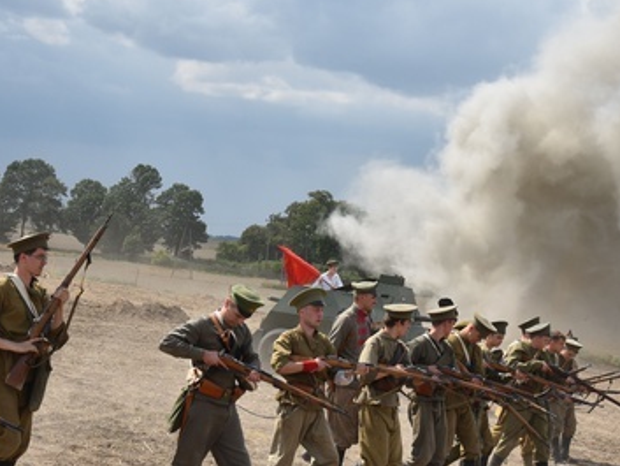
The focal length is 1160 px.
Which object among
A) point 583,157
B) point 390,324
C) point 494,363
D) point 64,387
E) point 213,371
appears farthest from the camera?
point 583,157

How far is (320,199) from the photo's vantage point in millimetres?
60851

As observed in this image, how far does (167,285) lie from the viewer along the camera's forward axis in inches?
2154

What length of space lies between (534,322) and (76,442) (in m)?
6.04

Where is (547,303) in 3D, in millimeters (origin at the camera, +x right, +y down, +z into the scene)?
(7827, 2318, 38079)

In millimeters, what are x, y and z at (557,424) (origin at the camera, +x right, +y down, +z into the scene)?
(3341, 2581, 15598)

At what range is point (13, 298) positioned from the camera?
25.7 feet

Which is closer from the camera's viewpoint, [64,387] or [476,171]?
[64,387]

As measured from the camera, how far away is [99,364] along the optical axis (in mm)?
20180

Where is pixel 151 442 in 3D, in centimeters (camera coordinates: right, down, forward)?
(-174, 230, 1281)

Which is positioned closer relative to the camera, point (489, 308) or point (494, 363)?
point (494, 363)

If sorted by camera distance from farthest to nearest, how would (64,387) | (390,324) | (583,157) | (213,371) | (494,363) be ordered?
(583,157) > (64,387) > (494,363) > (390,324) > (213,371)

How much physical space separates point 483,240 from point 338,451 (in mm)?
28498

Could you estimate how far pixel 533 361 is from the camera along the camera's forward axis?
1423 centimetres

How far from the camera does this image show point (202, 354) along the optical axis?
8234mm

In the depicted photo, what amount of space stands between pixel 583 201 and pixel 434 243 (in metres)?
5.12

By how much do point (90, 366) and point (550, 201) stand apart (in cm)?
2169

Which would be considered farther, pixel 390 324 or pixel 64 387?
pixel 64 387

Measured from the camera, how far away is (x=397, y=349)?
408 inches

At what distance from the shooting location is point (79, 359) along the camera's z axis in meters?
20.5

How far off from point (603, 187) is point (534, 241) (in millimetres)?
2824

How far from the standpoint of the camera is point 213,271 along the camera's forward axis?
73458 millimetres

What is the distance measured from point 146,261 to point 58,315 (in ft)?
232
